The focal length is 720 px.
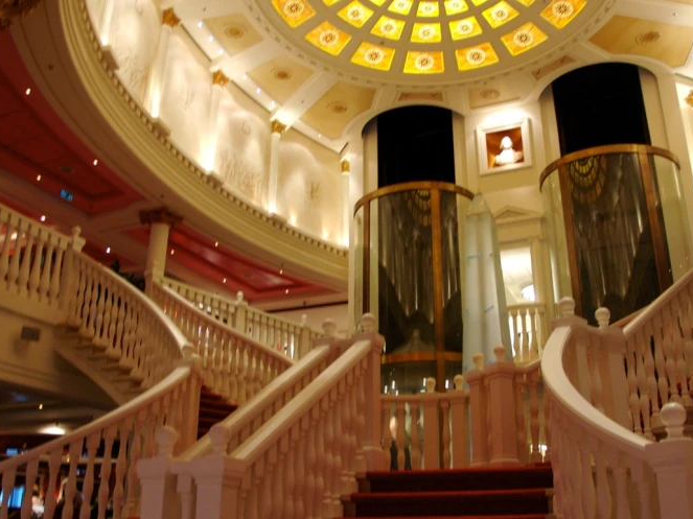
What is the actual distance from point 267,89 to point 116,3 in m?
3.66

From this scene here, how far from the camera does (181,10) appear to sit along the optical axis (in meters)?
10.6

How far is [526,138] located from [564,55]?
1.51 meters

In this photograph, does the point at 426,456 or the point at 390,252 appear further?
the point at 390,252

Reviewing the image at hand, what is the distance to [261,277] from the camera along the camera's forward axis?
13635 millimetres

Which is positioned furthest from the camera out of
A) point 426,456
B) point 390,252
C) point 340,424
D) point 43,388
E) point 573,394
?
point 390,252

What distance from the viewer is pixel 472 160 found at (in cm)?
1245

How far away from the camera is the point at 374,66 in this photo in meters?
12.3

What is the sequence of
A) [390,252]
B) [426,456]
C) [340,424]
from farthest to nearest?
[390,252] → [426,456] → [340,424]

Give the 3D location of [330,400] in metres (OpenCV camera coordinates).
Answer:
(-0.09, 0.79, 4.02)

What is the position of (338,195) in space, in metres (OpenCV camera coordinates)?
(-0.16, -1.24, 13.94)

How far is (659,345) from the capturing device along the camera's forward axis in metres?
4.91

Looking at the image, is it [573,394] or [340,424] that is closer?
[573,394]

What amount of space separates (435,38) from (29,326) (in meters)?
8.04

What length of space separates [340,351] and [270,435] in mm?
1420

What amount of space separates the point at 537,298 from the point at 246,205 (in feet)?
15.8

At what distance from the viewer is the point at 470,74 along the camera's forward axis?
12301 millimetres

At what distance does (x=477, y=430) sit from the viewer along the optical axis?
5019 mm

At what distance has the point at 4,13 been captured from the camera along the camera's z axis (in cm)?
550

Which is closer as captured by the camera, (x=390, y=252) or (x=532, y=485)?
(x=532, y=485)

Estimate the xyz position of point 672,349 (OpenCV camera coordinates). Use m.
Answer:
(2.27, 0.63, 4.91)

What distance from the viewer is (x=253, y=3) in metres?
10.6

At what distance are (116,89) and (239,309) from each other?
318 cm
